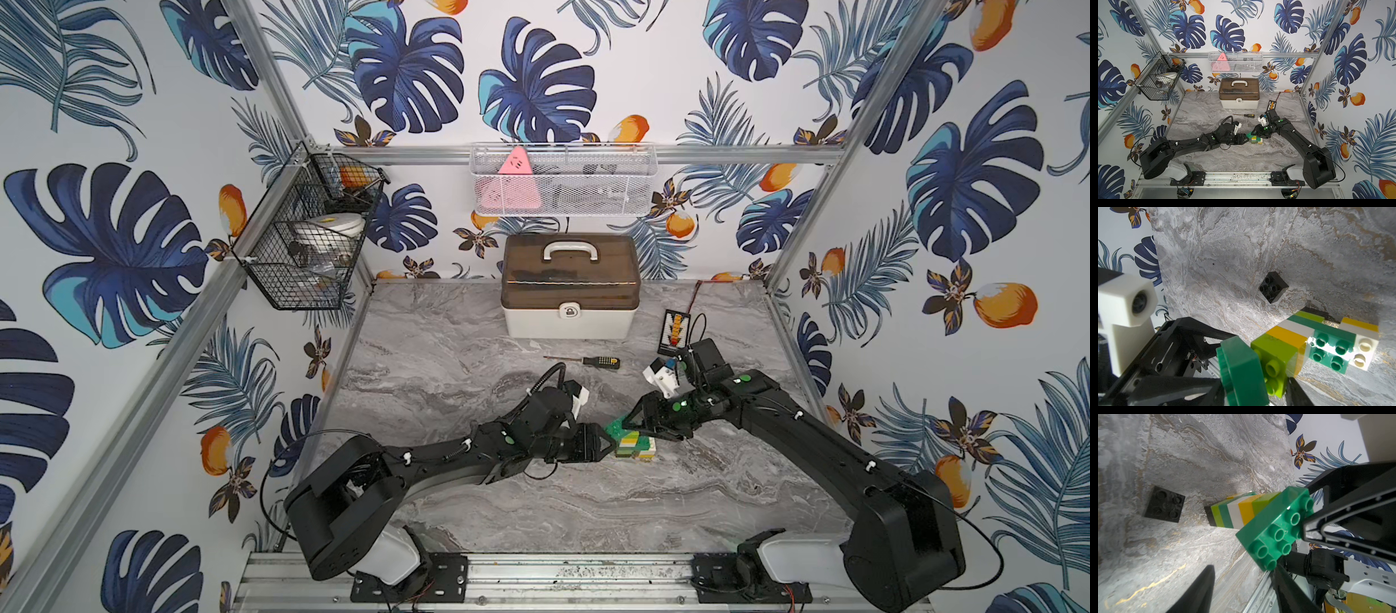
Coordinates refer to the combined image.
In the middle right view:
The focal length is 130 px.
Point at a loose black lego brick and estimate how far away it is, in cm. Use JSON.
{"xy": [1273, 289], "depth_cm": 18.8}
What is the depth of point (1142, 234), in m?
0.546
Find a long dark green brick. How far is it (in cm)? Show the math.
Position in the image: (1244, 376)
Edge pixels: (1221, 381), (1262, 371)
Size in the image = √((1262 − 1221)² + (381 − 371)²) = 42 px
True size ≈ 2.7 cm
Depth = focal length × true size / size in the image = 130 × 2.7 / 42 = 8.4 cm
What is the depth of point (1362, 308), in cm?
14.4
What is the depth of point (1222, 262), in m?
0.277
